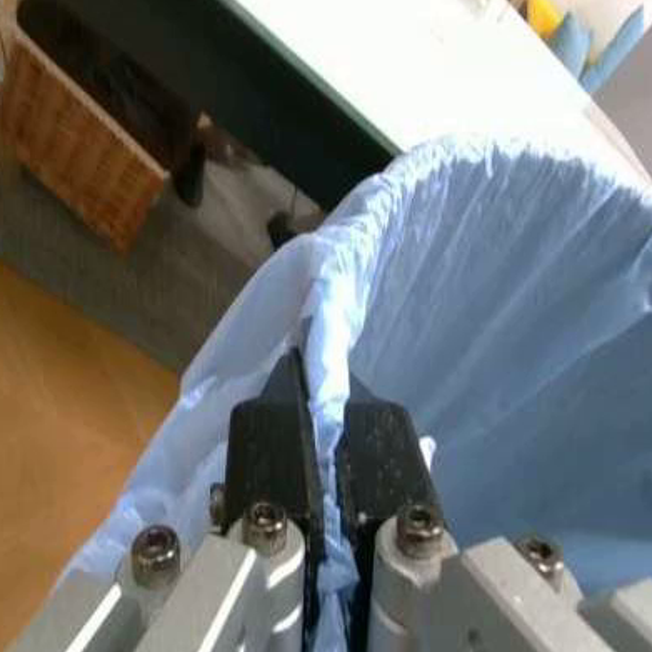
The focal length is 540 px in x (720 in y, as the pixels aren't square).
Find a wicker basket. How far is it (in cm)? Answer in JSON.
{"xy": [64, 135], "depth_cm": 95.4}
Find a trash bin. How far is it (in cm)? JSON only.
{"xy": [594, 361], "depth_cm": 21.8}
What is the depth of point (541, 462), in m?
0.24
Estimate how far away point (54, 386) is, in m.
0.99
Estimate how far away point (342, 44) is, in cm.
26.5
